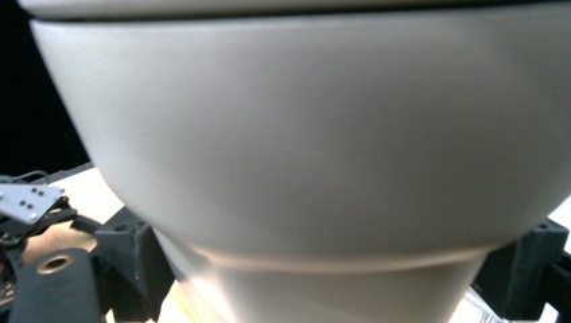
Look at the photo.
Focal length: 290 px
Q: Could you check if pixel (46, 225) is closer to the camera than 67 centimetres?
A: Yes.
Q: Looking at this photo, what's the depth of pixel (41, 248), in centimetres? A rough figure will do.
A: It's 39 centimetres away.
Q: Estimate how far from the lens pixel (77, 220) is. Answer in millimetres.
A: I'd estimate 396 millimetres.
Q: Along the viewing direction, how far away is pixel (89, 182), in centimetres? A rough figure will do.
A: The depth is 51 centimetres.
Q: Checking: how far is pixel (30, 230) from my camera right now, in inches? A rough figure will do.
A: It's about 13 inches away.
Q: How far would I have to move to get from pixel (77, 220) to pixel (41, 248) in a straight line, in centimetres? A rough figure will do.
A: Somewhere around 6 centimetres.
